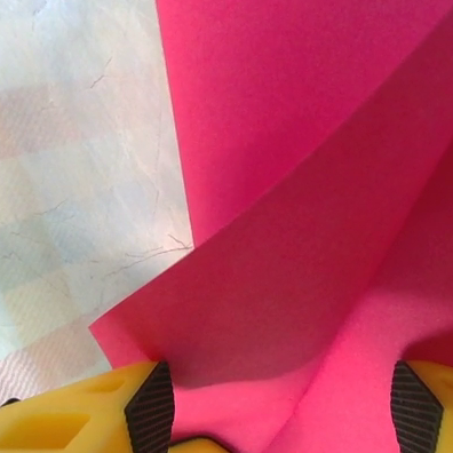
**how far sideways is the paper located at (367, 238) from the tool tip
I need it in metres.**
right by 0.015m

